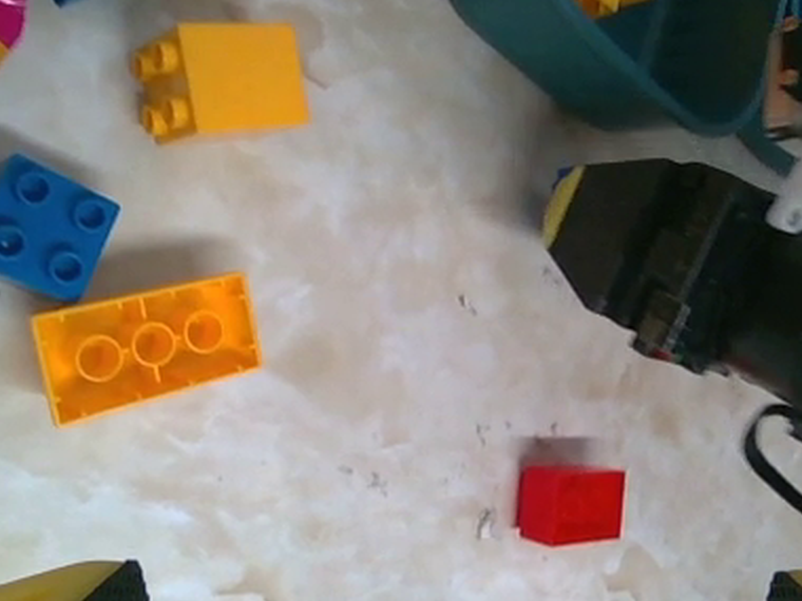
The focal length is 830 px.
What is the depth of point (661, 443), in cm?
43.9
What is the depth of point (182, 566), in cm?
27.1
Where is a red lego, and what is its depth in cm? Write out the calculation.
Position in the image: (564, 502)
Edges: (570, 467), (570, 543)
Span in the image = 543 - 467 = 76 px
Actual span ≈ 3.3 cm
Distance = focal length * actual span / span in the image = 830 * 3.3 / 76 = 36.0 cm
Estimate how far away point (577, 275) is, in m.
0.31
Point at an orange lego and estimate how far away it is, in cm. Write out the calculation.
Position in the image: (110, 355)
Edges: (43, 371), (254, 324)
Span in the image = sqrt((254 - 43)^2 + (371 - 324)^2) = 216 px
Actual span ≈ 6.2 cm
Distance = focal length * actual span / span in the image = 830 * 6.2 / 216 = 23.8 cm
